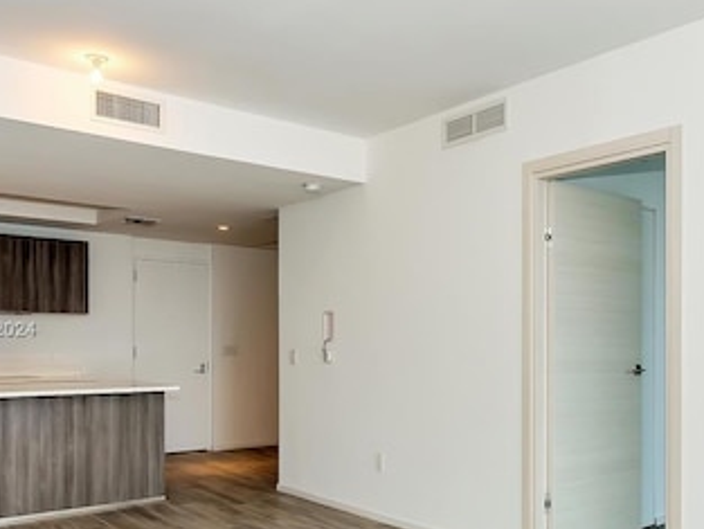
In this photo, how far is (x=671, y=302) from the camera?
318 centimetres

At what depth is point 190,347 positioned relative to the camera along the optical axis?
8.47 metres

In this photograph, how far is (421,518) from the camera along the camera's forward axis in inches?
180

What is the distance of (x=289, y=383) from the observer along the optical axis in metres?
6.12

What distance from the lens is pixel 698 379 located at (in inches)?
120

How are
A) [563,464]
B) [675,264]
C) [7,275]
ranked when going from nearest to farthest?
[675,264], [563,464], [7,275]

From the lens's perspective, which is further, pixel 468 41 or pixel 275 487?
pixel 275 487

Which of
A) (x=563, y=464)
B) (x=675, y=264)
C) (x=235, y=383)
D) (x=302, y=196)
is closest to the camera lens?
(x=675, y=264)

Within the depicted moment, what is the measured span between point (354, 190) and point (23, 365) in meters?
4.01

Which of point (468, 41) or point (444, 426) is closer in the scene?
point (468, 41)

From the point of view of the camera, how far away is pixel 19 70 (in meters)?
4.16

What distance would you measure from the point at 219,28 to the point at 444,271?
1871mm

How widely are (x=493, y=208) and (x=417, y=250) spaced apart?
73cm

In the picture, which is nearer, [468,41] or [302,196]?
[468,41]

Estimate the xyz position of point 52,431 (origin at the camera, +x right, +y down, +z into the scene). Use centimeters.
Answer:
(-212, 122, 557)

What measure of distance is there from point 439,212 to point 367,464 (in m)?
1.87

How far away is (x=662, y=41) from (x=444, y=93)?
52.5 inches

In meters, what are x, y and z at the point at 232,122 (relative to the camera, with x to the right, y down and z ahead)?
(-0.71, -0.87, 4.84)

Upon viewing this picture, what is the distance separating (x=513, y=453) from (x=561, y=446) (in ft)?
0.88

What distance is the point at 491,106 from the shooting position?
4263 millimetres

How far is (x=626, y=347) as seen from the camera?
4266mm

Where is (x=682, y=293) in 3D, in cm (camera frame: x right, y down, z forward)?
(151, 13, 314)

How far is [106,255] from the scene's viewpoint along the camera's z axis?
26.3 feet
